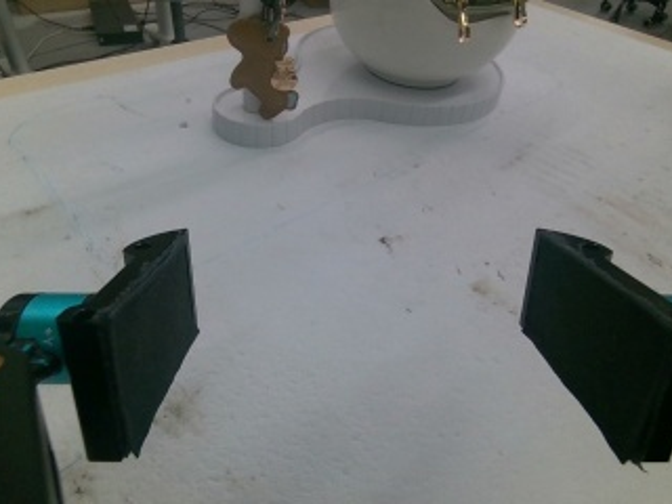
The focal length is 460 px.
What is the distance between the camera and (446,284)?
21.7 cm

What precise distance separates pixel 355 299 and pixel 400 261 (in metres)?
0.035

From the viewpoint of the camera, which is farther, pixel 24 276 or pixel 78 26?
pixel 78 26

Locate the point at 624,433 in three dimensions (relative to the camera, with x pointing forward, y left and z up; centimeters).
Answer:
(7.7, -4.8, -3.0)

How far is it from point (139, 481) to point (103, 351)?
96 millimetres

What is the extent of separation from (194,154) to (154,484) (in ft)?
0.615

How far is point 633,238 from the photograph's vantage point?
0.260 m

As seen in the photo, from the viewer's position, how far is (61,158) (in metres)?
0.253

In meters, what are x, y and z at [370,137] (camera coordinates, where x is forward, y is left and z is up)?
(0.308, -0.023, 0.077)

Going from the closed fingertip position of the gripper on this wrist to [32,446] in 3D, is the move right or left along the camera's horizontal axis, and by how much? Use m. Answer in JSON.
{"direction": "left", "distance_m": 0.039}

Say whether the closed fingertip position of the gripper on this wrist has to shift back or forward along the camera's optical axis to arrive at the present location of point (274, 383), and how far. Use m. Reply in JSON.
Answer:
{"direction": "forward", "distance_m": 0.056}

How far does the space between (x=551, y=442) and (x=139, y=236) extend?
0.196 meters

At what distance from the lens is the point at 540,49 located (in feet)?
1.597

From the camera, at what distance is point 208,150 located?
0.275 meters

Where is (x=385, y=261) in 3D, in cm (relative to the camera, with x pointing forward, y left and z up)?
(22.4, -2.4, -0.5)

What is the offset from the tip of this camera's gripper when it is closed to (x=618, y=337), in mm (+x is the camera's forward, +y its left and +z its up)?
(-35, -43, -7)

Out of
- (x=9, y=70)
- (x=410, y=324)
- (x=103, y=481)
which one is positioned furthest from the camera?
(x=9, y=70)

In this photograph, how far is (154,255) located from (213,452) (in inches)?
3.51

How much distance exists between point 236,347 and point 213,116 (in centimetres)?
17.1

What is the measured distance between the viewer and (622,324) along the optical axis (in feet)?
0.255

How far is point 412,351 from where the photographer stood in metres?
0.188

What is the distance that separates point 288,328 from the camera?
189 millimetres

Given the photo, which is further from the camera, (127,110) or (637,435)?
(127,110)

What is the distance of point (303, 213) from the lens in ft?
0.797

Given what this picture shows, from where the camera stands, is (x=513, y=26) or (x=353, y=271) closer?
(x=353, y=271)

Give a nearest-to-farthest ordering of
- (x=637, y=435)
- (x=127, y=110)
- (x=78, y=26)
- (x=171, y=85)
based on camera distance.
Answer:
(x=637, y=435)
(x=127, y=110)
(x=171, y=85)
(x=78, y=26)

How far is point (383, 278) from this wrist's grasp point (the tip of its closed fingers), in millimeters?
103
